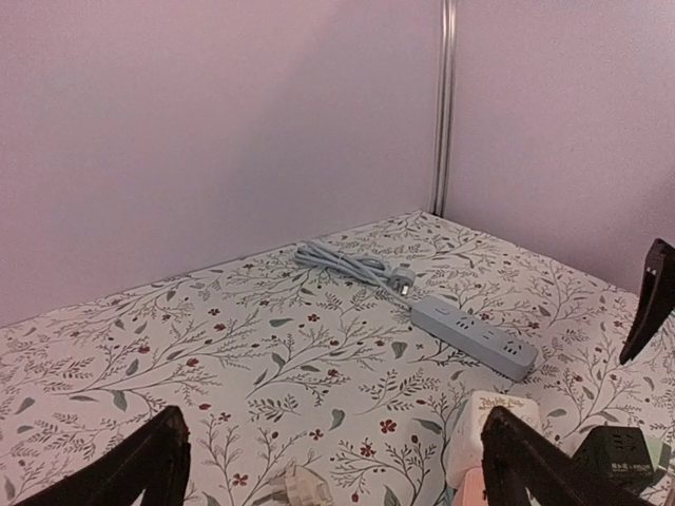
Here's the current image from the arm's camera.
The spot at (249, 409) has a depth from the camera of 33.1 centimeters.
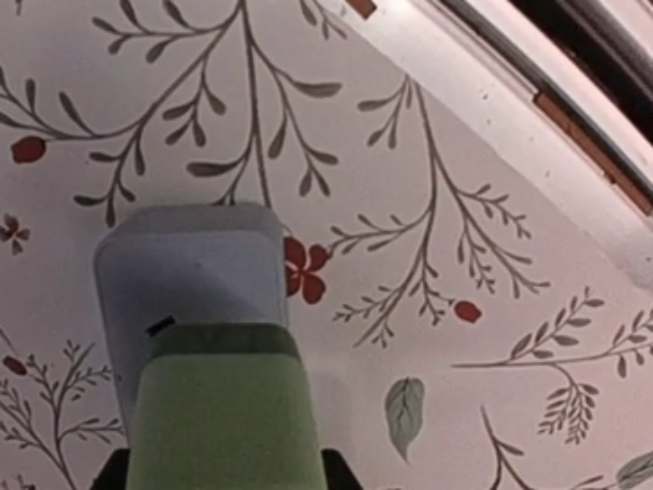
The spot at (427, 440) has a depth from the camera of 18.4 centimeters.
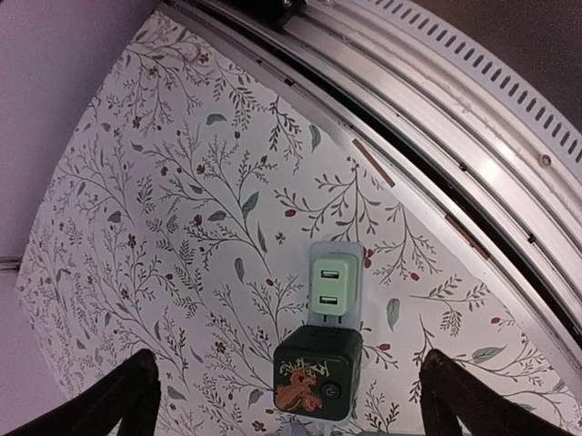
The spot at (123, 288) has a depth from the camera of 37.5 centimeters.
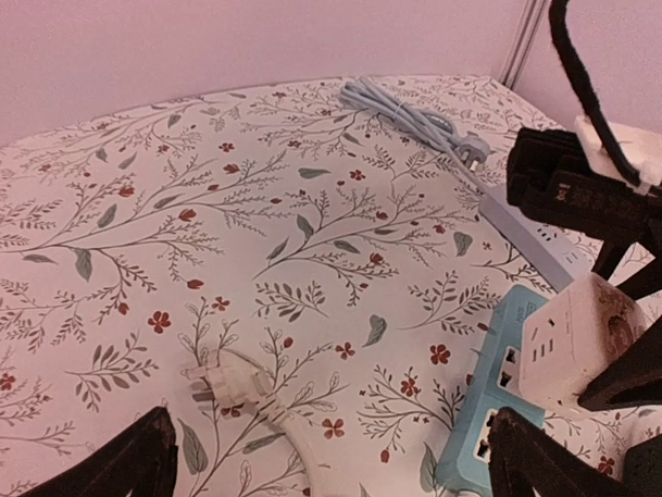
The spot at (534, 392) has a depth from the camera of 16.0 centimeters.
